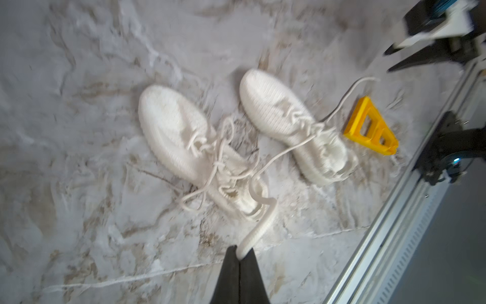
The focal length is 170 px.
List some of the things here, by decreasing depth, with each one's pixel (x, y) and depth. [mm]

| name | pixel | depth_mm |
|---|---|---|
| yellow plastic triangle | [379, 138] | 374 |
| white shoe | [319, 151] | 265 |
| white shoe | [181, 137] | 247 |

